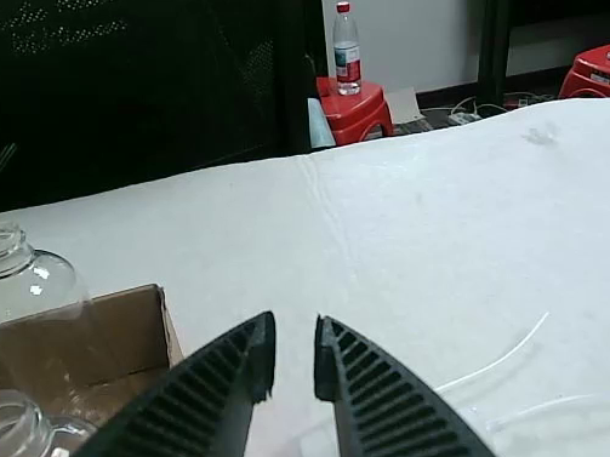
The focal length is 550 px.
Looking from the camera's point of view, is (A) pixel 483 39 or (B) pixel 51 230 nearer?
(B) pixel 51 230

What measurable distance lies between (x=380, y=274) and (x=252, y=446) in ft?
0.43

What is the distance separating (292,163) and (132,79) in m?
0.20

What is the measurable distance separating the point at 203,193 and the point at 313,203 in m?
0.09

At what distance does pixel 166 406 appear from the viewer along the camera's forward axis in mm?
97

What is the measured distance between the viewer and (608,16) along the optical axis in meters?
2.08

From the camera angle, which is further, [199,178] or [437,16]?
[437,16]

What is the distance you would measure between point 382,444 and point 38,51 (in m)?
0.51

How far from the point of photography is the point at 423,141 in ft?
1.51

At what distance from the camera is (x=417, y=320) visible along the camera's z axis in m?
0.29

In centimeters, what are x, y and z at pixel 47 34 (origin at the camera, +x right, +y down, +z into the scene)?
(-21.9, -16.5, 48.2)

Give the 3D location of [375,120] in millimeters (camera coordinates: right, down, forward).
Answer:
(182, -278, 1418)

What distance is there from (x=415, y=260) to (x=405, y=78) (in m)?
1.94

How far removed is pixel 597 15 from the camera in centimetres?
206.9

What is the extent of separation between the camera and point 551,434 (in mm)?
226

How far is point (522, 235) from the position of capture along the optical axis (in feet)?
1.12

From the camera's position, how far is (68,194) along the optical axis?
62.7 cm

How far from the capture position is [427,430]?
0.09 metres

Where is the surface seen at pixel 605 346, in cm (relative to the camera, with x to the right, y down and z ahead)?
(14.7, 5.7, 26.1)

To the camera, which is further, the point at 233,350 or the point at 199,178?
the point at 199,178

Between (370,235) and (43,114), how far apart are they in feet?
1.22

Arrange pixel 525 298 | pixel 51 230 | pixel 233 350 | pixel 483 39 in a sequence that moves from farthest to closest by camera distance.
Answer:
pixel 483 39 → pixel 51 230 → pixel 525 298 → pixel 233 350

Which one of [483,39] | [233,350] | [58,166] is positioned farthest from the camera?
[483,39]
